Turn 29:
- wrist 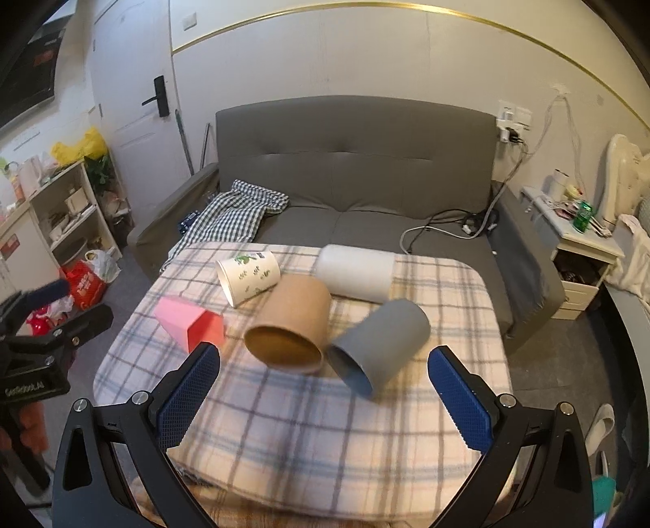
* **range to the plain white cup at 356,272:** 31 cm.
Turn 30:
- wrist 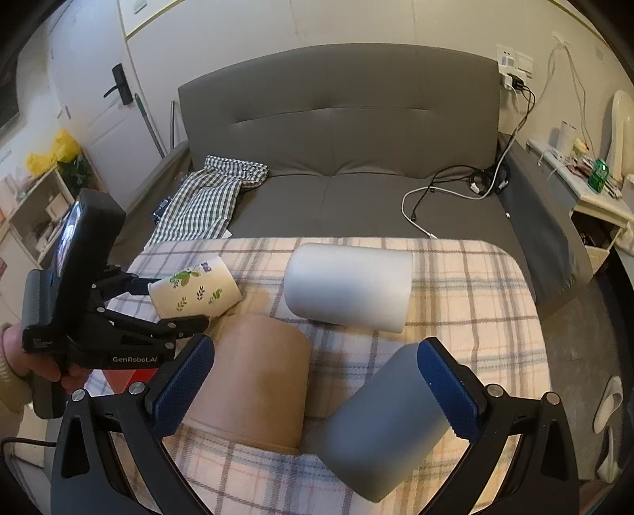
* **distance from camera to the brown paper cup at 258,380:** 13 cm.
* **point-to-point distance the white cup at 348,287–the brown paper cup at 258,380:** 9 cm.
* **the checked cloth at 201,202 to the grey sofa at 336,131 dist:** 47 cm.
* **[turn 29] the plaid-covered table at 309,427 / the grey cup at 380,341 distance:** 12 cm.
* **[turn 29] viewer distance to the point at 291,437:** 21 cm.
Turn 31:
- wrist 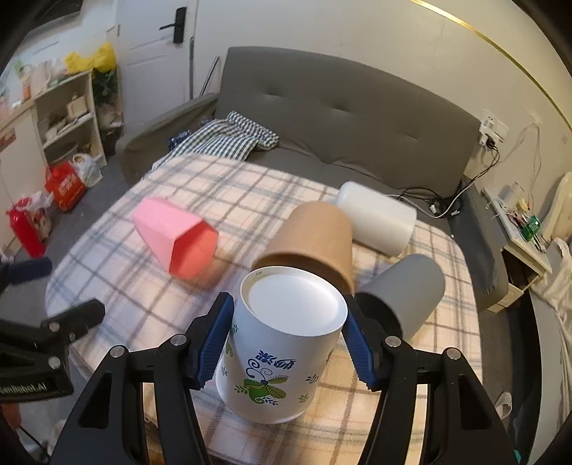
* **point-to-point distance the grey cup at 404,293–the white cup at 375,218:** 11 cm.
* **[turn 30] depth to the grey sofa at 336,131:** 68 cm.
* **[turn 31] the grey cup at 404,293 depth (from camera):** 16 cm.
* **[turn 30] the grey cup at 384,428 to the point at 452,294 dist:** 17 cm.
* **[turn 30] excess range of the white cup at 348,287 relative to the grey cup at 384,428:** 7 cm.
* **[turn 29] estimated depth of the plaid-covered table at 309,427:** 22 cm.
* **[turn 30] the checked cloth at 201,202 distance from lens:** 68 cm.
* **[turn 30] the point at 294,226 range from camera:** 63 cm.
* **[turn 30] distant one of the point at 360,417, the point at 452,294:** The point at 452,294.
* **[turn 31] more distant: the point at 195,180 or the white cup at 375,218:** The point at 195,180.
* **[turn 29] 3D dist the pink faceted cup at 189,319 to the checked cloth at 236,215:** 65 cm.
